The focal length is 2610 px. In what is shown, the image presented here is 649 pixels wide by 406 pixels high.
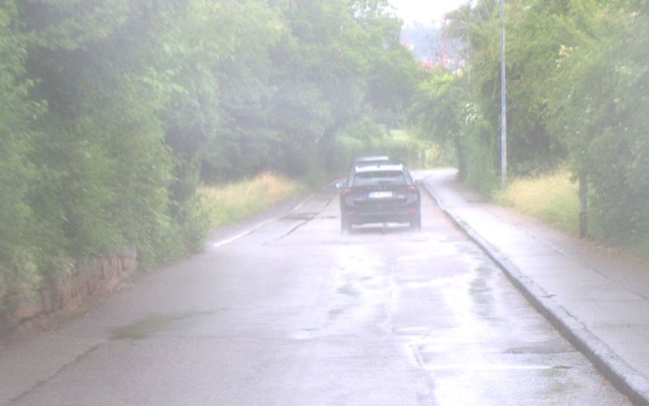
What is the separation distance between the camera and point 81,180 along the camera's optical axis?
24441 mm

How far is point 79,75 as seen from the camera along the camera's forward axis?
23578 millimetres

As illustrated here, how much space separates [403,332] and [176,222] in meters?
12.8

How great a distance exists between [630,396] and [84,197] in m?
8.02

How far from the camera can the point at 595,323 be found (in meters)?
23.8

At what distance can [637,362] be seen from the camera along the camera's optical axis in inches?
751

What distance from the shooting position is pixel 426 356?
2192cm

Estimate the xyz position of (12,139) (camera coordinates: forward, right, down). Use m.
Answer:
(19.95, -2.37, -0.48)

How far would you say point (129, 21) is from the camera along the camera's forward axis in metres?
23.2

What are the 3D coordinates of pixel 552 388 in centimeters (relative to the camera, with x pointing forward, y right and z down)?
(1852, 163, 131)

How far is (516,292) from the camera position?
32873 millimetres

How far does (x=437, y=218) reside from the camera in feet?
183

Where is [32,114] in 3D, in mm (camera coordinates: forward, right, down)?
(20169, -2248, -675)

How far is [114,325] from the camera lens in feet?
87.1
